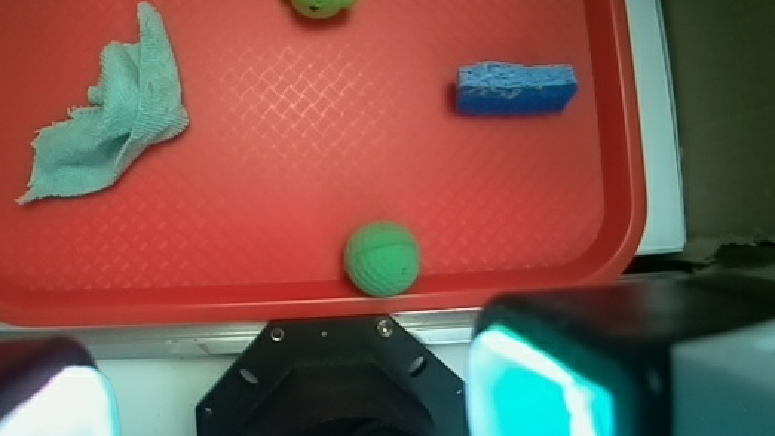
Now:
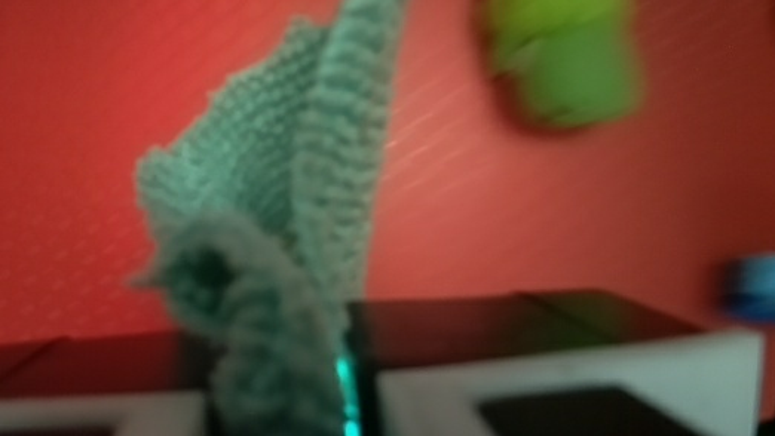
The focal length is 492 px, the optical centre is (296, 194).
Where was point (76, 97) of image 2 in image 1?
[38, 56]
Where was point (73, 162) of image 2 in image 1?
[42, 94]
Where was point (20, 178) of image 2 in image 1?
[10, 110]
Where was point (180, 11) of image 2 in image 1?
out of view
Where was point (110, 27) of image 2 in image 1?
[53, 11]
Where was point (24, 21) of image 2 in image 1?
out of view
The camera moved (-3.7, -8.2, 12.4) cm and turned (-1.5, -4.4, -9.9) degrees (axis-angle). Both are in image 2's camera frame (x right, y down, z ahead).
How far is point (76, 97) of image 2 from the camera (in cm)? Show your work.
Match in image 1: (38, 56)
Lens distortion: too large to triangulate
Depth ≈ 18.7 cm
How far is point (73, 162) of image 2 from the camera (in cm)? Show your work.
Match in image 1: (42, 94)
Lens distortion: small
With the camera's turn undone = (42, 94) rotated by (1.5, 4.4, 9.9) degrees = (108, 46)
Disparity in y = 46 - 162 = -116 px
Pixels from centre = 46 - 194 = -148 px
Depth = (focal length * move down - pixels from centre * move ahead) / disparity = (492 * (-8.2) - (-148) * 12.4) / (-116) = (-4034.4 - (-1835.2)) / (-116) = -2199.2 / (-116) = 19.0 cm
